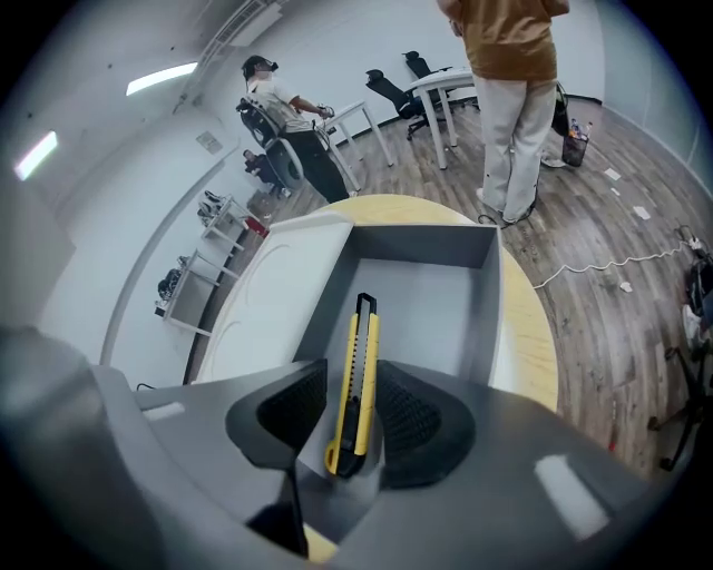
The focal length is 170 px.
Prompt: Taking depth into account, what's the distance between pixel (292, 209) and pixel (242, 208)? Report lengths in m. Format: JSON
Response: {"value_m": 1.13}

Prompt: Taking depth into account, what's the distance between pixel (409, 177) and pixel (328, 198)? Report lengths in m. Format: JSON
Response: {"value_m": 0.77}

Prompt: Taking depth into account, what's the distance between pixel (251, 219) and pixel (425, 183)? Report lengths in m. Format: JSON
Response: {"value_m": 2.09}

Prompt: How much further from the camera does pixel (328, 198) appear to be than pixel (425, 183)? Report lengths in m. Format: JSON
Response: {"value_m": 0.25}

Prompt: Estimate the distance between the camera and pixel (251, 219). Report lengths in m. Format: JSON
Response: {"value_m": 1.97}

